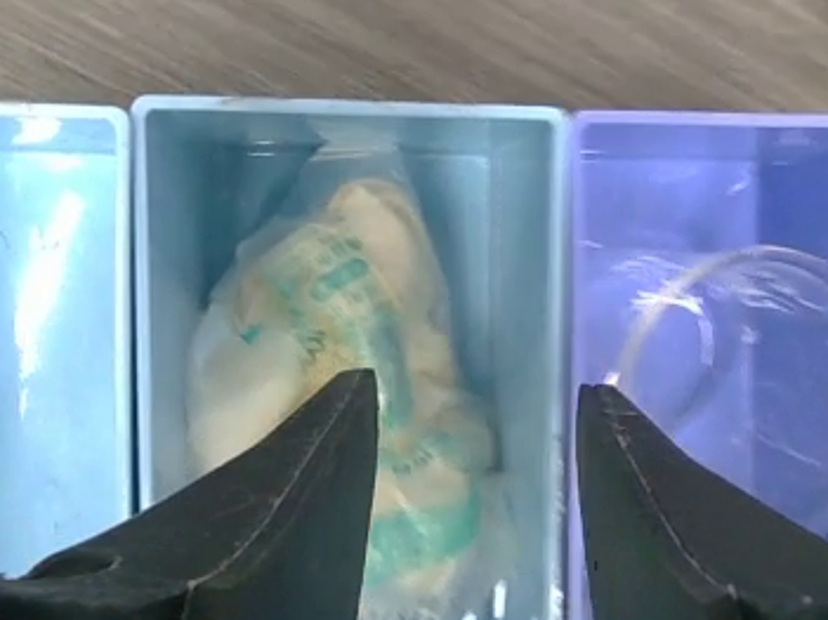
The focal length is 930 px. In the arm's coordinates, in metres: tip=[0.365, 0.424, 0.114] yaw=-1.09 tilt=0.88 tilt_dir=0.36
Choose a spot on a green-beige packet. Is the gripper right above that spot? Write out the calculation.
Green-beige packet: pixel (326, 338)
Spot straight below the gripper: (439, 374)
Offset right in the image: about -0.025 m
Offset up in the image: about 0.008 m
Image right, in the arm's axes = (cos(yaw), sin(yaw)) = (cos(-1.09), sin(-1.09)) = (0.462, -0.887)
Image up, in the arm's axes = (-sin(yaw), cos(yaw)) = (0.887, 0.462)
Move = offset right * image right + offset up * image up = -0.025 * (0.462, -0.887) + 0.008 * (0.887, 0.462) = (-0.004, 0.026) m
New position = tip + move = (0.365, 0.424) + (-0.004, 0.026) = (0.361, 0.450) m
Length of the move = sqrt((-0.004)^2 + 0.026^2) = 0.026 m
Lined up (within 0.02 m)? 0.026 >= 0.02, so no
